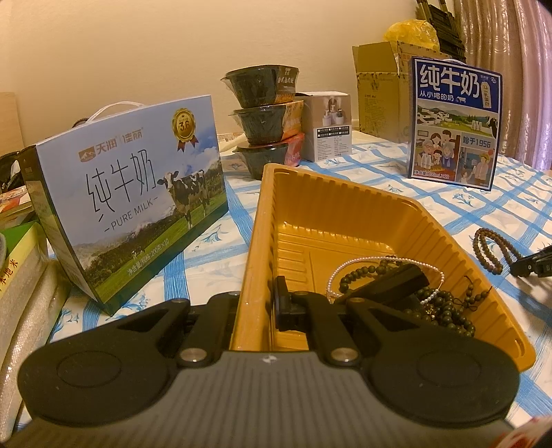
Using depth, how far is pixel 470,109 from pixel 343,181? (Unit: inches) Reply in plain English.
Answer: The Euclidean distance from pixel 470,109 to pixel 343,181 measures 15.9 inches.
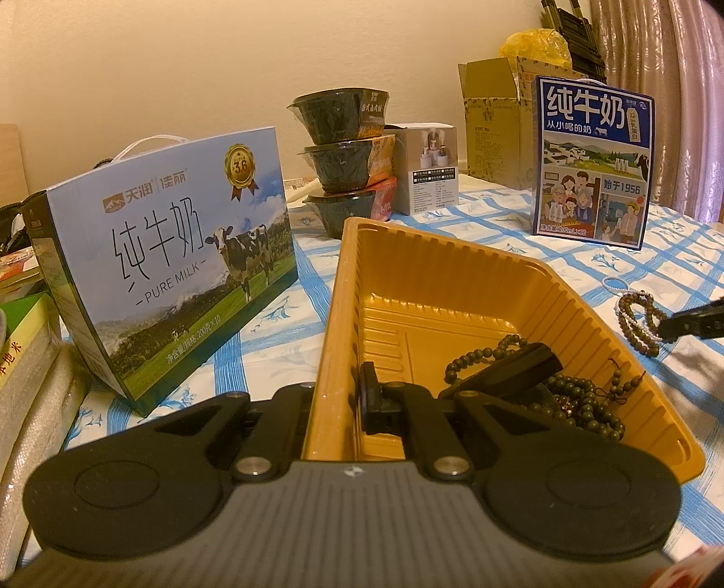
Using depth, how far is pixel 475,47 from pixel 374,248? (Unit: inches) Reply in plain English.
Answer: The Euclidean distance from pixel 475,47 to pixel 374,248 measures 55.0 inches.
